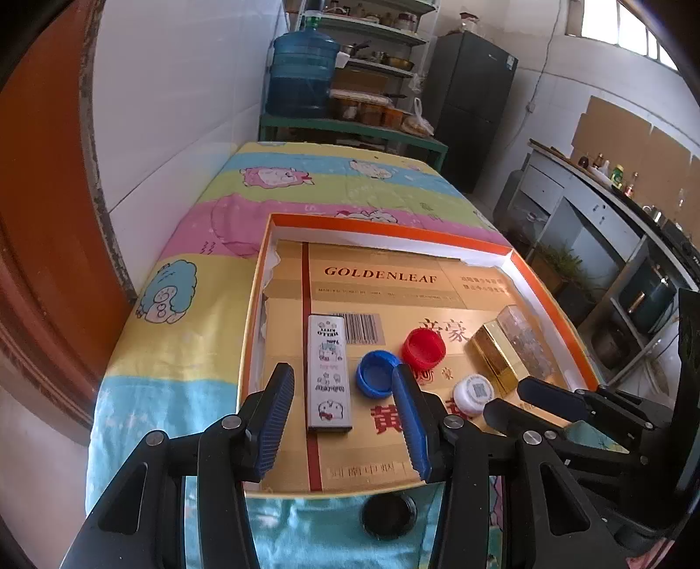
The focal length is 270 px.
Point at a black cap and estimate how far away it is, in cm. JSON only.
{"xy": [388, 515], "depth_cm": 10.5}
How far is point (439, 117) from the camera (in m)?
1.614
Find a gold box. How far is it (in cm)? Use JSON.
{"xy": [499, 357], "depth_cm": 18.6}
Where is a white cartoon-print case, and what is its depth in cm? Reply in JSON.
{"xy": [328, 372], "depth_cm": 15.5}
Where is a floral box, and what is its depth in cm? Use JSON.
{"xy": [527, 339], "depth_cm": 19.8}
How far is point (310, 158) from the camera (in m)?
0.488
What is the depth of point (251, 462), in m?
0.063
